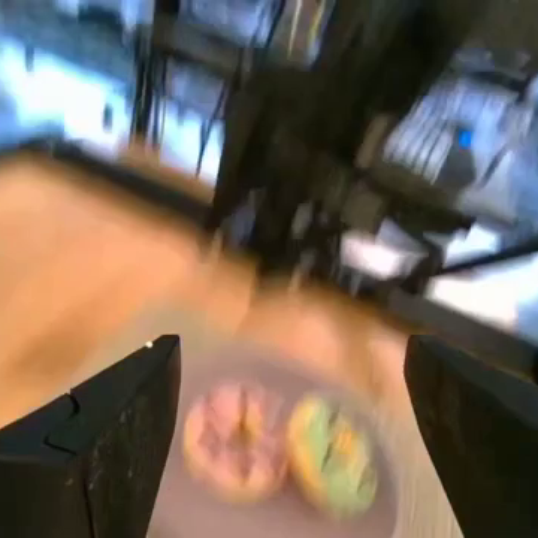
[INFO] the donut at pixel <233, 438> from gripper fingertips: 267 mm
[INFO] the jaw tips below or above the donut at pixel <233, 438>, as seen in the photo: above
